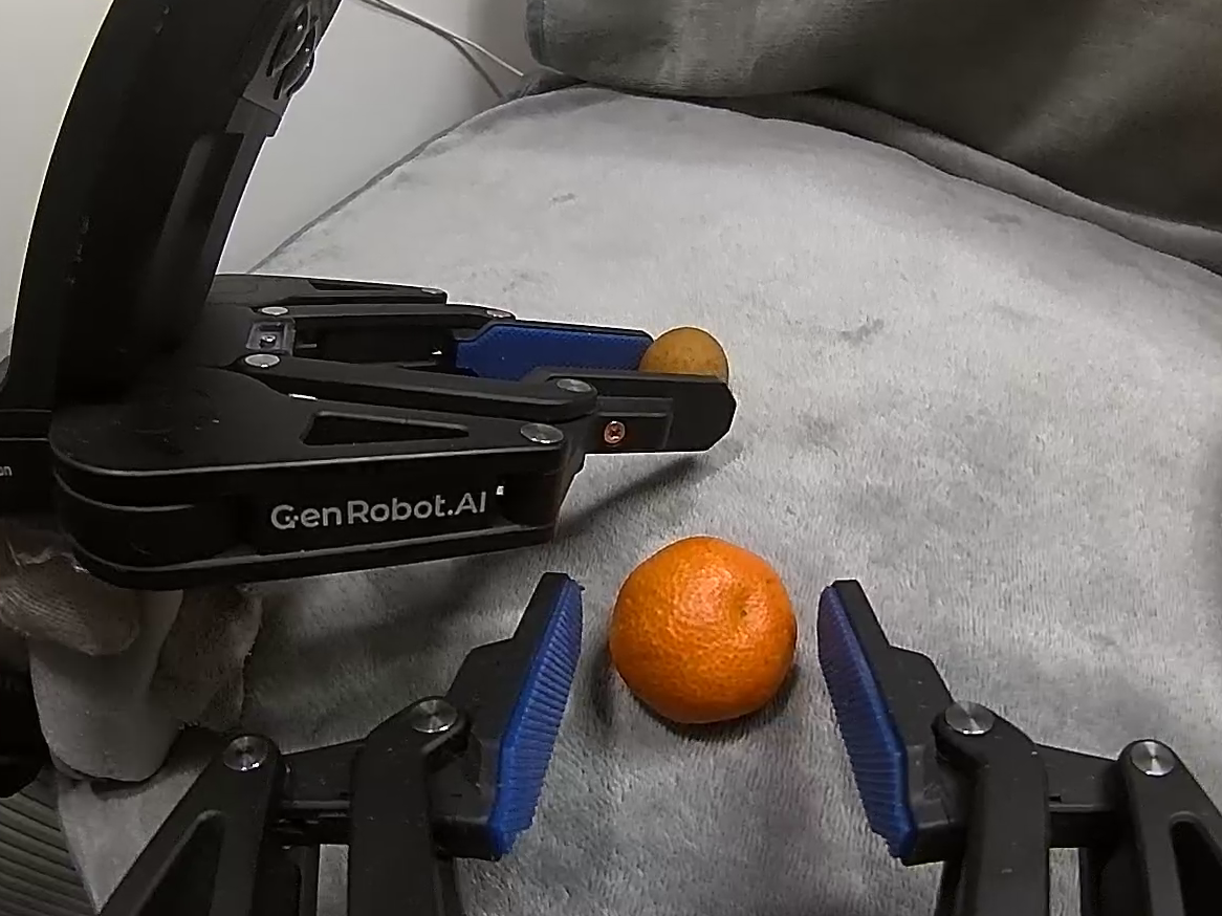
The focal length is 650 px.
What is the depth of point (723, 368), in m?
0.18
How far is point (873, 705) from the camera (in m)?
0.08
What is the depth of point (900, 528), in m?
0.15
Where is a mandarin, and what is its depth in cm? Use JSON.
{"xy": [703, 630], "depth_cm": 11.2}
